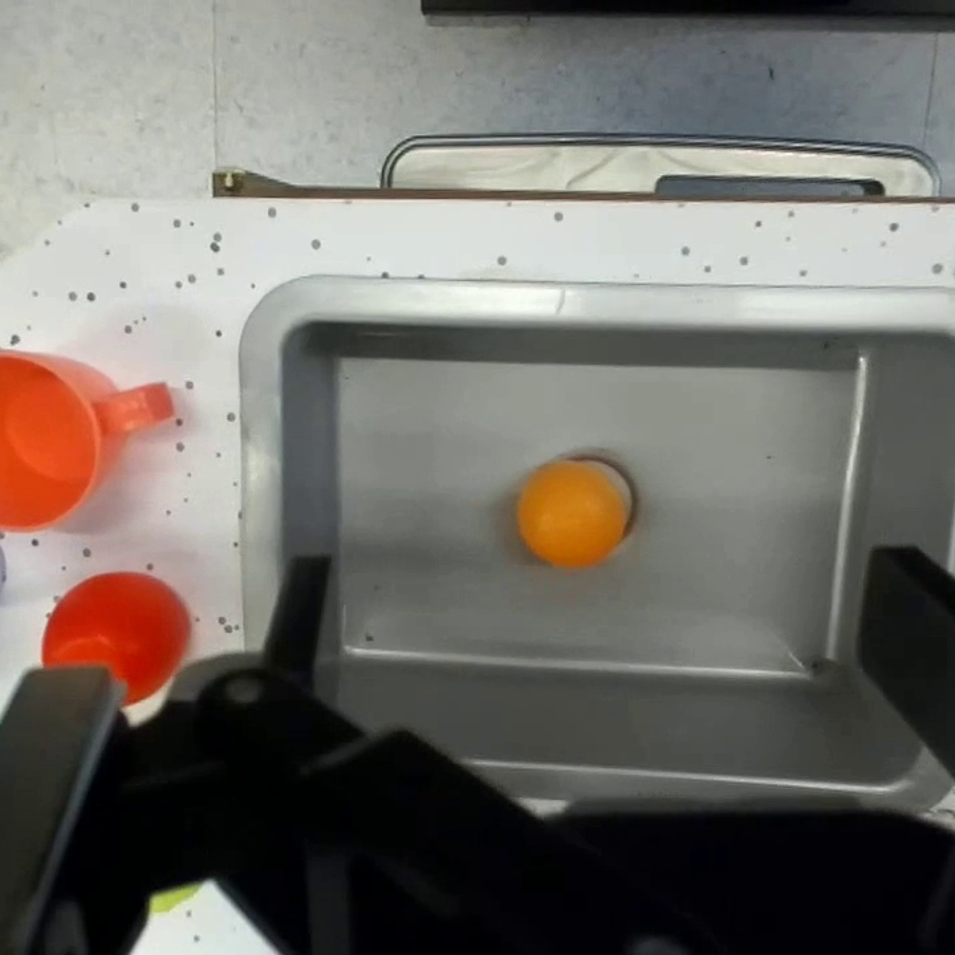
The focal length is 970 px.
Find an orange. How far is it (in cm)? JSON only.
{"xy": [576, 499], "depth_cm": 36.2}
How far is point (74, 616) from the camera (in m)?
0.34
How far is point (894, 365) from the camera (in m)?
0.35
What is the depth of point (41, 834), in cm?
8.9
